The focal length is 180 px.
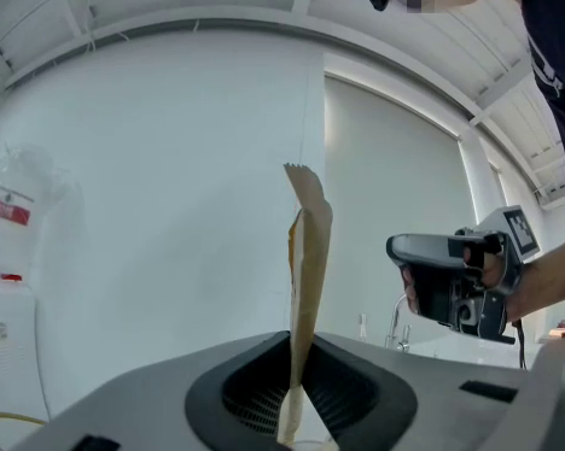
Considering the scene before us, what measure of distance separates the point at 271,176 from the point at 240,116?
0.337 m

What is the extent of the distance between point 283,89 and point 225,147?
1.589 feet

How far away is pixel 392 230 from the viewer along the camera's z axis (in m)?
0.911

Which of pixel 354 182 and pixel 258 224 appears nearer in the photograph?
pixel 258 224

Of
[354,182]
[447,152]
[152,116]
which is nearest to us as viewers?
[152,116]

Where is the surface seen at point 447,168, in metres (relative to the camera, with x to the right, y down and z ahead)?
(1.412, -0.537, 1.222)

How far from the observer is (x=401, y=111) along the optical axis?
131.1 centimetres

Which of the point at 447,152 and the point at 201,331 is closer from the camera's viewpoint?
the point at 201,331

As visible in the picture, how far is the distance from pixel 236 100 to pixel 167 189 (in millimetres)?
518

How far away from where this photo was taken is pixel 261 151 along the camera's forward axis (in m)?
0.677

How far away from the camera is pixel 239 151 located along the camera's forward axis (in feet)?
2.179

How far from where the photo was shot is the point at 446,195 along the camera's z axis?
110.8cm

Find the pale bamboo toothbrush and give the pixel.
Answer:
[306,283]

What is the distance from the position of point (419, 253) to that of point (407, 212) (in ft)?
3.383

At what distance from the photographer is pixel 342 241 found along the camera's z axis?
836 mm

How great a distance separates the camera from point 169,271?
0.495m

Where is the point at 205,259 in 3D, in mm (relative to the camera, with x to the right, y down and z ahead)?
(-231, 100, 522)

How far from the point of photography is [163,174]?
23.41 inches
